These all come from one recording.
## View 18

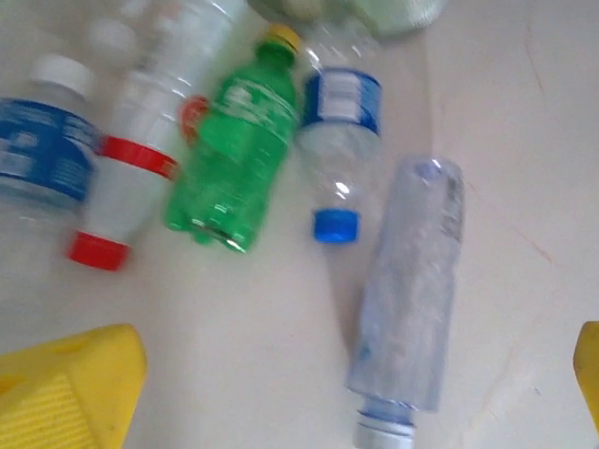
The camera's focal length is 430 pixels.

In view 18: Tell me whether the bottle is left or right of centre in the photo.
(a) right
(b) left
a
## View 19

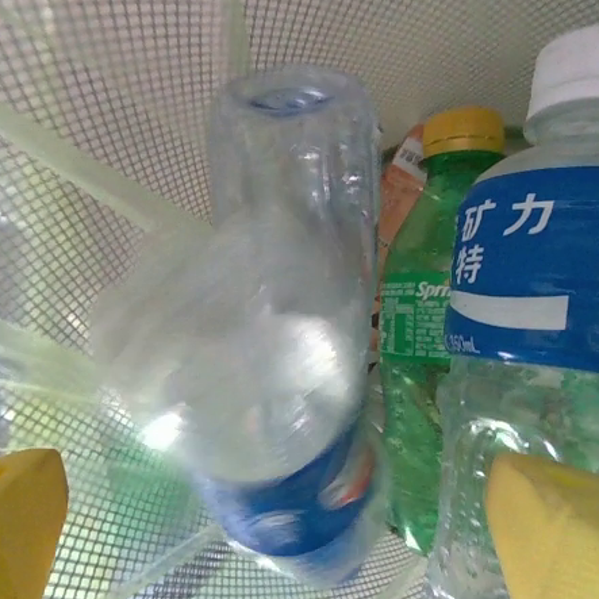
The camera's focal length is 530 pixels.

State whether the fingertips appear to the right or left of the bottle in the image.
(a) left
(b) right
a
